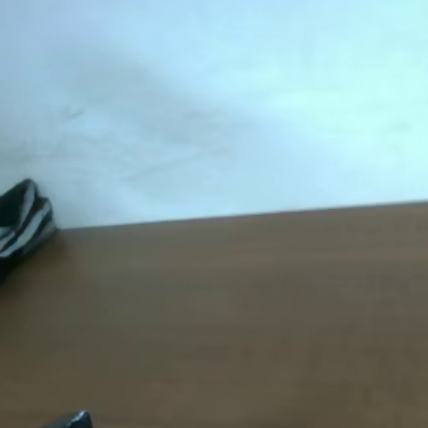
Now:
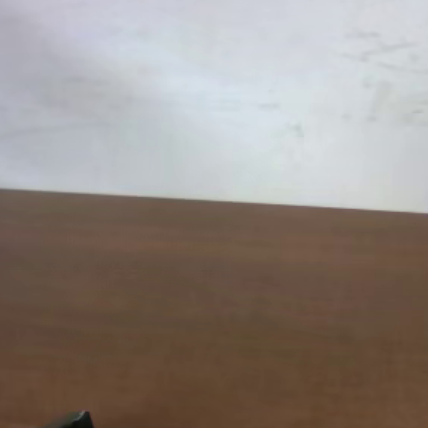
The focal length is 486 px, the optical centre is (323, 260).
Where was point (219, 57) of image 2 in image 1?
[318, 69]
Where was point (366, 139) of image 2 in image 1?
out of view
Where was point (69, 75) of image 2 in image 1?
[187, 112]
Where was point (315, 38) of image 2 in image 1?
[409, 30]
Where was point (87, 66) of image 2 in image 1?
[201, 101]
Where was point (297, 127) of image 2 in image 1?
[401, 123]
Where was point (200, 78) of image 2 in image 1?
[302, 92]
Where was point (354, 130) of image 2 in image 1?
out of view
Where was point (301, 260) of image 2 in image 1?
[421, 256]
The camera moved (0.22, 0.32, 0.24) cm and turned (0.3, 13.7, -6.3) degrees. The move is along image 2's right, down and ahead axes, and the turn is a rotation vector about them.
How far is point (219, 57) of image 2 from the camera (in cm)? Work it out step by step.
Same point in image 1: (318, 69)
Lens distortion: small
Corrected for the turn = (318, 69) rotated by (-0.3, -13.7, 6.3) degrees = (221, 61)
Parallax in y = 61 - 57 = 4 px, too small to triangulate
Estimated depth ≈ 55.0 cm
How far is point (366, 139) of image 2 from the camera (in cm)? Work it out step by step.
Same point in image 1: out of view, so can't triangulate
Estimated depth ≈ 58.0 cm
